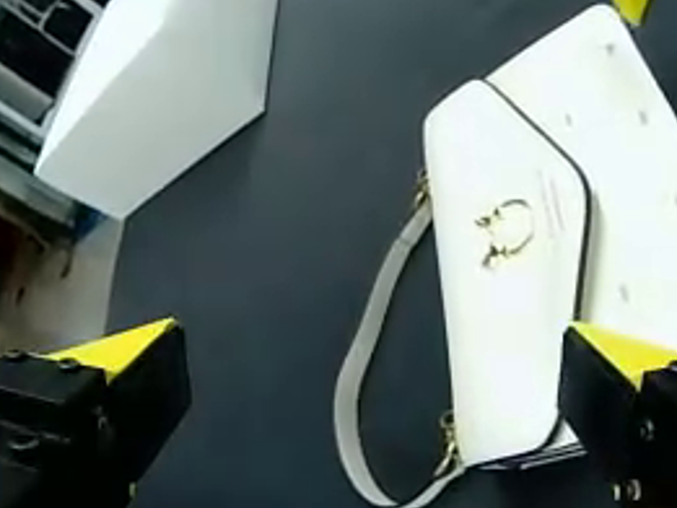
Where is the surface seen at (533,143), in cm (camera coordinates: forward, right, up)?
(24.4, 9.2, 5.0)

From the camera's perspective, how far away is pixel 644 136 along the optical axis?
0.204 m

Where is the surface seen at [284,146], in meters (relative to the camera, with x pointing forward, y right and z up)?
(0.511, -0.052, 0.101)

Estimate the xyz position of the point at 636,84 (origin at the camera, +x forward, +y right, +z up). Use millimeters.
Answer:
(215, 136, 72)

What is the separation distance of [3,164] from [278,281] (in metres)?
3.386

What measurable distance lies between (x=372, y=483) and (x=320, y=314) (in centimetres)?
13.0

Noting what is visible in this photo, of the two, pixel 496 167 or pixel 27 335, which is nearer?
pixel 496 167

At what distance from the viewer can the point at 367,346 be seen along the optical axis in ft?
1.143

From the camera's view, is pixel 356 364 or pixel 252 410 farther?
pixel 252 410

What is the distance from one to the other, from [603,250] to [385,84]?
0.286 meters

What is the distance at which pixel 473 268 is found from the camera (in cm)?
24.9

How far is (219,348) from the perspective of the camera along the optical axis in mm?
456

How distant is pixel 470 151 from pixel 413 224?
9.0 cm

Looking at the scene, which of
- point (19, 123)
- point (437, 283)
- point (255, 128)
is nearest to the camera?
point (437, 283)

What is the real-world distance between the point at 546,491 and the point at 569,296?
10.4cm

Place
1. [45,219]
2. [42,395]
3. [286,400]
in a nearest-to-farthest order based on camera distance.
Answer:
[42,395] < [286,400] < [45,219]

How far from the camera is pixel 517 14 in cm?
36.4

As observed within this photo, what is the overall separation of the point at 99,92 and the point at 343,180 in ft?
0.993

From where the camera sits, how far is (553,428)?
0.192 metres

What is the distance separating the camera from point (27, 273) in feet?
13.609

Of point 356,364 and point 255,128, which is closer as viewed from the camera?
point 356,364

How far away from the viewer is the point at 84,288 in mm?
3146

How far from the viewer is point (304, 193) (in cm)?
45.9
